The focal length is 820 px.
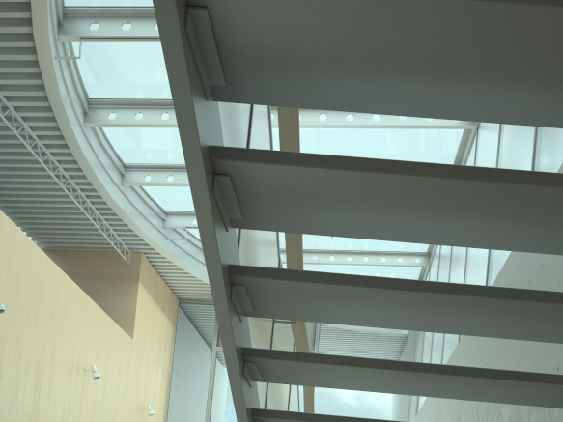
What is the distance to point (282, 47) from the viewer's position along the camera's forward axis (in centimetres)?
220

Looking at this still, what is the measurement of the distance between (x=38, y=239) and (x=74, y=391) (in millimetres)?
3600

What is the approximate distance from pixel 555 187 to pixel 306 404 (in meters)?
4.26

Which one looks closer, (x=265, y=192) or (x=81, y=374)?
(x=265, y=192)

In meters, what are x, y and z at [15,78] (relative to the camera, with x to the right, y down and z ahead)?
(-2.56, -1.17, 9.03)

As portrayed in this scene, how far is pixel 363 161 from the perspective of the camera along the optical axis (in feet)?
7.81

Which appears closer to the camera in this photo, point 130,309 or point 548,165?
point 548,165

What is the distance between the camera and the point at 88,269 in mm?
13936

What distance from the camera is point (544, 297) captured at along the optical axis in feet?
8.85

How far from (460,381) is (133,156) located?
9102 mm

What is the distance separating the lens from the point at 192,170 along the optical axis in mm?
2368

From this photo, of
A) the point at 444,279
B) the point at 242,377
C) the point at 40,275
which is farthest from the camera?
the point at 444,279

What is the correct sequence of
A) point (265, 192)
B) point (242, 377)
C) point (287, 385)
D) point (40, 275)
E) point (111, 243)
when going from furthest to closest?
point (111, 243)
point (40, 275)
point (287, 385)
point (242, 377)
point (265, 192)

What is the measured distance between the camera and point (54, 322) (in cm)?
1005

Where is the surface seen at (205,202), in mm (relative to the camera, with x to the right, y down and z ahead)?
(-212, -18, 2454)

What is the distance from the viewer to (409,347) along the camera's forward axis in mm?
16087

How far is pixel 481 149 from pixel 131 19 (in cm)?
373

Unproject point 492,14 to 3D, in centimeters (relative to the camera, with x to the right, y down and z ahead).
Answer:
(45, -39, 199)

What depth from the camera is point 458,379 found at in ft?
10.3

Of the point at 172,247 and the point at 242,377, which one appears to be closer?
the point at 242,377

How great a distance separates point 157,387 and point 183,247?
2697mm

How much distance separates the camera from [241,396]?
331 cm

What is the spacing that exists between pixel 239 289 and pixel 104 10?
6.39 meters
